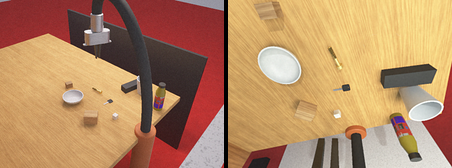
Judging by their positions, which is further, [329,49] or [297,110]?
[297,110]

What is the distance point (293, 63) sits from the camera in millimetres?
283

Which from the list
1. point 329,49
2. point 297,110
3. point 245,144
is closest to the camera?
point 329,49

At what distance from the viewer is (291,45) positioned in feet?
0.85

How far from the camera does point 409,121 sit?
680 millimetres

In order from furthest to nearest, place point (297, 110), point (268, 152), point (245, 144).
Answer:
point (268, 152)
point (245, 144)
point (297, 110)

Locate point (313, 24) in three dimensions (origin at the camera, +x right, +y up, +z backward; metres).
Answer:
(-0.057, 0.127, -0.233)

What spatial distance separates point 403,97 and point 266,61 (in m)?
0.37

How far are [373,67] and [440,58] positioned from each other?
16.1 cm

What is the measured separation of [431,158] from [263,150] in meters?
2.69

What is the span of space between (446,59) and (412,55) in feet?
0.28

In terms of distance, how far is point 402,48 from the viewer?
0.852 ft

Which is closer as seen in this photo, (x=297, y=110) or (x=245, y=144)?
(x=297, y=110)

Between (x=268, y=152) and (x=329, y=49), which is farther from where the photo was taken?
(x=268, y=152)

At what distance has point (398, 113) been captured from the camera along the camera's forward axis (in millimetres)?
394

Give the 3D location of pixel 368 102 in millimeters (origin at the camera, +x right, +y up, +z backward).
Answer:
(96, -63, -371)

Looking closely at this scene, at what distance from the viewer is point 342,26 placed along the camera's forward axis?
0.769ft

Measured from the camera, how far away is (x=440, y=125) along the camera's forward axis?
1.53 metres

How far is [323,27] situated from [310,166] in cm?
81.5

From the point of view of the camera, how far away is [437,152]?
522 millimetres

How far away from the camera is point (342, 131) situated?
18.90 inches

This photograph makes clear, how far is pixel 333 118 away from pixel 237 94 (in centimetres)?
33.6

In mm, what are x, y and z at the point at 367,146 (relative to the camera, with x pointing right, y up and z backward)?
(167, -376, -660)
